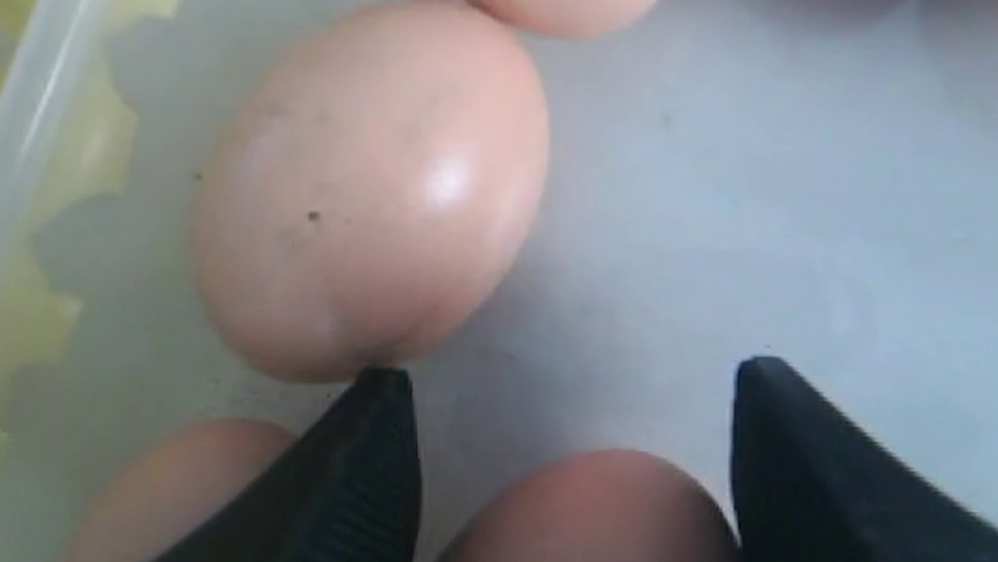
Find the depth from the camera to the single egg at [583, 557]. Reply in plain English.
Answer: From where the picture was taken, the single egg at [583, 557] is about 10 centimetres away.
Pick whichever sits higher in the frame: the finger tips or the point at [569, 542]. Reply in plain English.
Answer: In the frame, the finger tips appear higher than the point at [569, 542].
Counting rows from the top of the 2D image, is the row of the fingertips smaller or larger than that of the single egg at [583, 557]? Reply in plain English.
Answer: The row number is smaller for the fingertips.
